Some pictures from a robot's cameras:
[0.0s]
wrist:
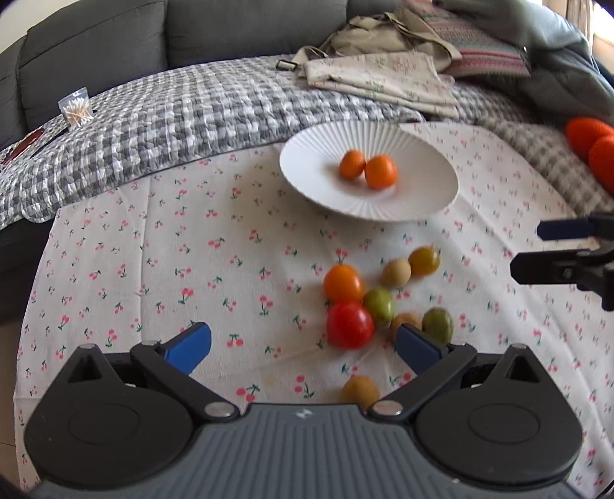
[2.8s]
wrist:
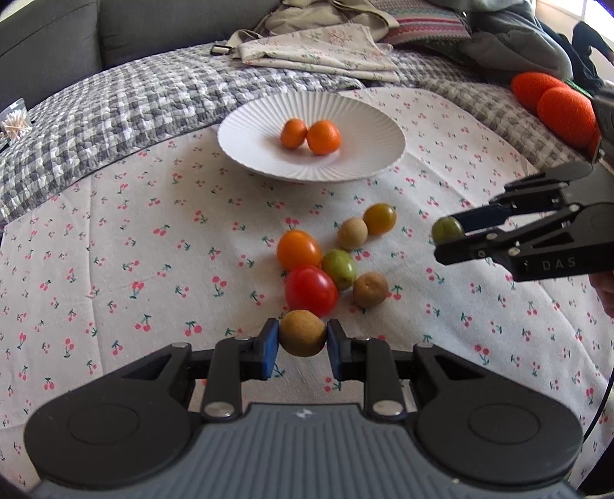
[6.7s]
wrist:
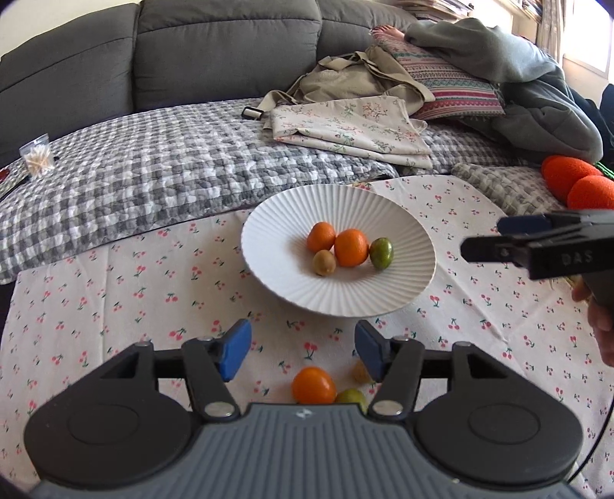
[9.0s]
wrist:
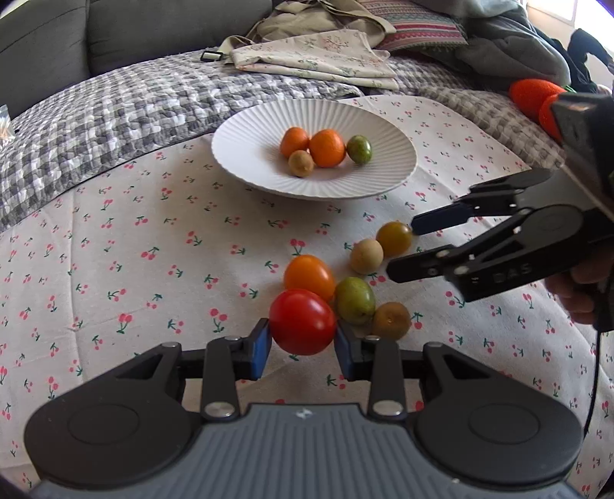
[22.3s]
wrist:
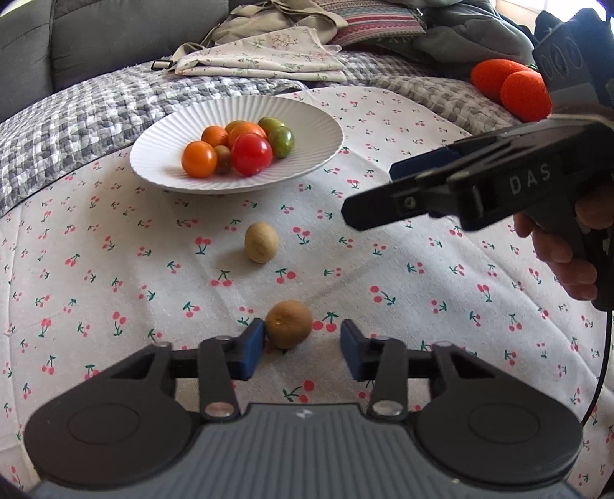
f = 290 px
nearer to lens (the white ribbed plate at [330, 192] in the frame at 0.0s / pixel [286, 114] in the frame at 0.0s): the white ribbed plate at [330, 192] in the frame at 0.0s
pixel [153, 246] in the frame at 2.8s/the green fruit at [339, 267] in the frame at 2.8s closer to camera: the green fruit at [339, 267] in the frame at 2.8s
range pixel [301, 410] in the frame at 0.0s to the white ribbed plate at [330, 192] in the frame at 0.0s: 279 millimetres
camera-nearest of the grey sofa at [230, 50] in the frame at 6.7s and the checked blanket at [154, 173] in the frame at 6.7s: the checked blanket
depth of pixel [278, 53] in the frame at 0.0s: 697 millimetres
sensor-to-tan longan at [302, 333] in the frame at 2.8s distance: 137 millimetres
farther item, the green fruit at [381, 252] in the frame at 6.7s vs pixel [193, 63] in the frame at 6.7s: pixel [193, 63] in the frame at 6.7s
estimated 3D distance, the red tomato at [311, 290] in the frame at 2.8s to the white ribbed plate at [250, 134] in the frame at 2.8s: 221 millimetres
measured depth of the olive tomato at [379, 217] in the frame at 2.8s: 247 millimetres
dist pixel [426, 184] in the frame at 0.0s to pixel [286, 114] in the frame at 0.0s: 238 millimetres
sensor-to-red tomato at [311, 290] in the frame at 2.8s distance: 188 millimetres
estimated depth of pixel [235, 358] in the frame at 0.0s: 213 millimetres
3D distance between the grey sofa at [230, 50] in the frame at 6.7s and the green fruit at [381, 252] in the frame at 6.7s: 742 millimetres
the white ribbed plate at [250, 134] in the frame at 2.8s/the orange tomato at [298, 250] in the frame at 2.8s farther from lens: the white ribbed plate
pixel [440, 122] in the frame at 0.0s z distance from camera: 457 millimetres
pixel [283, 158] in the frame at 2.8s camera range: 308 millimetres
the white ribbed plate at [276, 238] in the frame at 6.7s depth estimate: 325 millimetres
